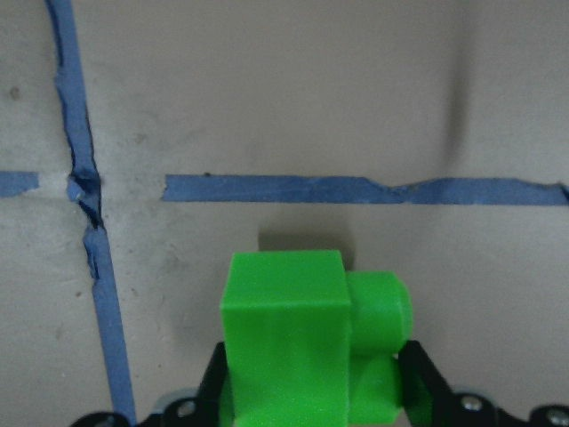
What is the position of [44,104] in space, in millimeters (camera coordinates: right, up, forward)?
(-82, 37, 141)

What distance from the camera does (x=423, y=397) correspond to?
0.125 metres

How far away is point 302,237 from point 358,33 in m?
0.073

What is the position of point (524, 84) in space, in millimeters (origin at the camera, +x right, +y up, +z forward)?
(78, 42, 136)

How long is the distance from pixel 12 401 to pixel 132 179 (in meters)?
0.129

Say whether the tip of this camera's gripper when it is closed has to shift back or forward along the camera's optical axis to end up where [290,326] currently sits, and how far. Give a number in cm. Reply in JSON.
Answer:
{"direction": "back", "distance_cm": 3.7}

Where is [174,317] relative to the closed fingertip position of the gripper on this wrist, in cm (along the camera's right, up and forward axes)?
(-5.8, 1.5, 1.1)

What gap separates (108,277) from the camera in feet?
0.540

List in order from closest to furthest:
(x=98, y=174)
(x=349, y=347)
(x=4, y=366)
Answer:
(x=349, y=347), (x=98, y=174), (x=4, y=366)

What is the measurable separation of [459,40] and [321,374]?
0.375 ft

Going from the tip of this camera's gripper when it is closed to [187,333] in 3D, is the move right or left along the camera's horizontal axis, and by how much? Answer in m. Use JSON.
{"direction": "left", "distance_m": 0.053}

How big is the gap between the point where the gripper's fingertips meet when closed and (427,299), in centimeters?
5.1

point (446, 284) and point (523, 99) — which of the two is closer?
point (523, 99)

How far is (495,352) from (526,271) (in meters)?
0.039

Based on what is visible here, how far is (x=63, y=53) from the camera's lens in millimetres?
135

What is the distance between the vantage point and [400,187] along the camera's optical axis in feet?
0.488

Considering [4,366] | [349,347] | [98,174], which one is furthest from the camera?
[4,366]

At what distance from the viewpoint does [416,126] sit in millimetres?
141

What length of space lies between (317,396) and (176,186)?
0.087 m

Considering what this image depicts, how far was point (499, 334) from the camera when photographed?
171 mm

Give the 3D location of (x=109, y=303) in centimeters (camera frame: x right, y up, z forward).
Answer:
(-7.2, -3.7, 16.9)

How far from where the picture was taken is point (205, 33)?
13.2cm

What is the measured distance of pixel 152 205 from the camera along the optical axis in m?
0.154

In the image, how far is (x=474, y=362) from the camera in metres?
0.177

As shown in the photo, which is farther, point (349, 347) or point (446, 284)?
point (446, 284)

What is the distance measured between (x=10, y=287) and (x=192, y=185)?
90 mm

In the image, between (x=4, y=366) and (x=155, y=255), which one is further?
(x=4, y=366)
